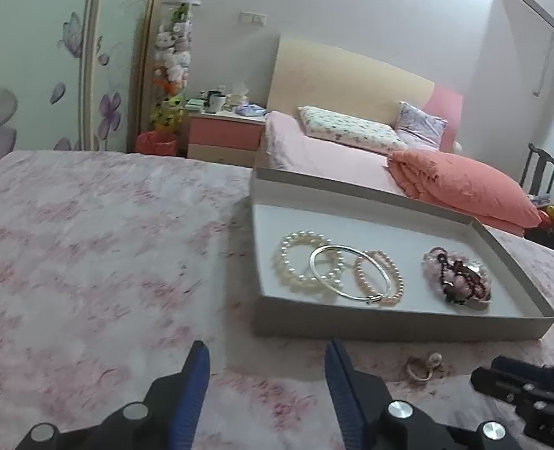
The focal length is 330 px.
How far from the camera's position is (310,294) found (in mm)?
245

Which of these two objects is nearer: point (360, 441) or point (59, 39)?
point (360, 441)

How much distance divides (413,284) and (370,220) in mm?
110

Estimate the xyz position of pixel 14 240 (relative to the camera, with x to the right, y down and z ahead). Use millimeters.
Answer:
(-234, 4, 222)

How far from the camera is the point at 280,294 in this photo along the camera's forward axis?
0.238 meters

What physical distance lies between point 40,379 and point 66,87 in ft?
4.430

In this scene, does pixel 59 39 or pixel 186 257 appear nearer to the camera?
pixel 186 257

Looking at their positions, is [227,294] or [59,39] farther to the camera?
[59,39]

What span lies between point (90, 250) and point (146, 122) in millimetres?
2131

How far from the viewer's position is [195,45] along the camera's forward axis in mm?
1917

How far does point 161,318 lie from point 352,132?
1820 millimetres

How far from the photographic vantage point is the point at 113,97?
1564 millimetres

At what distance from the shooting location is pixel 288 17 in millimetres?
1882

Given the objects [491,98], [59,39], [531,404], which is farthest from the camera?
[491,98]

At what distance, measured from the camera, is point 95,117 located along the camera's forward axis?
137.3cm

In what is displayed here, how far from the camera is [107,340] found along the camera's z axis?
6.67 inches

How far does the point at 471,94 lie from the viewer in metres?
2.188

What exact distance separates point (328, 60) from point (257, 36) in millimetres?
496

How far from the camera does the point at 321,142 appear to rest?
5.770ft

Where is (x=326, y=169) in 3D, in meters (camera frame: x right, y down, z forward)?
(0.221, -0.251, 1.430)

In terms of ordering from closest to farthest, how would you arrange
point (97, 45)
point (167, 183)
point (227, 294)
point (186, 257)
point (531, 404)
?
point (531, 404) → point (227, 294) → point (186, 257) → point (167, 183) → point (97, 45)

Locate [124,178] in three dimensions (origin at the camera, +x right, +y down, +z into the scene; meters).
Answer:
(-0.179, -0.060, 0.355)

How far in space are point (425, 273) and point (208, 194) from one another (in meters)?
0.247
